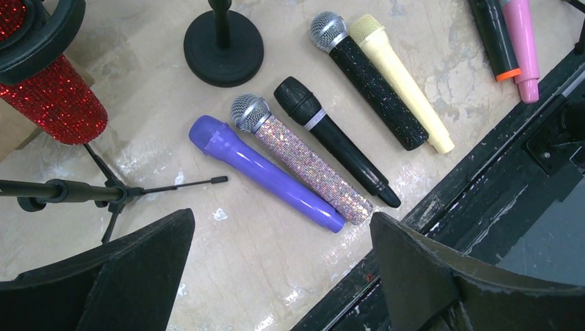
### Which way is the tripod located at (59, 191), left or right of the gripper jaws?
left

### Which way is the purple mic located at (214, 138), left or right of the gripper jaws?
left

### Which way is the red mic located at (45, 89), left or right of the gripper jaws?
left

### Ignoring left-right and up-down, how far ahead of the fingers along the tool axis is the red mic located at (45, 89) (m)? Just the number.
0.058

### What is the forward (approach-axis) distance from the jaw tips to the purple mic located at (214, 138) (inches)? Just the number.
7.4

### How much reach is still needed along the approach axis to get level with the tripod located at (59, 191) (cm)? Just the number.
5.8

